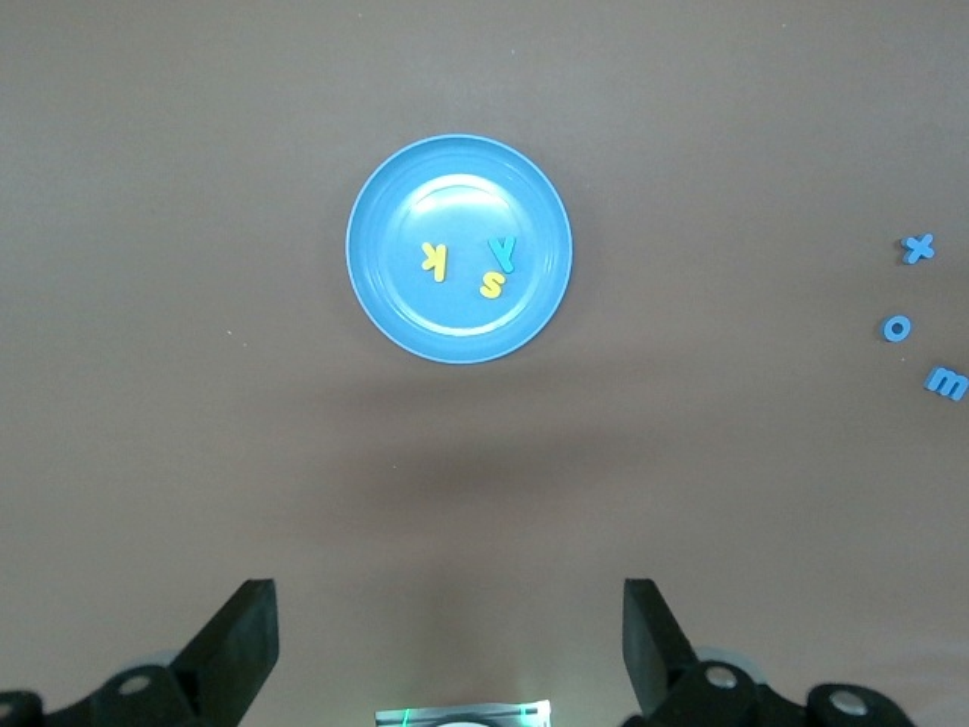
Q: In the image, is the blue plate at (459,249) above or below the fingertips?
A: above
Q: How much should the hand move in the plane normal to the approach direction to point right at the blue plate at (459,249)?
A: 1.7 centimeters left and 13.9 centimeters up
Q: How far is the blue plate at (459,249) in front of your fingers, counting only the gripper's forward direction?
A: around 38.0 centimeters
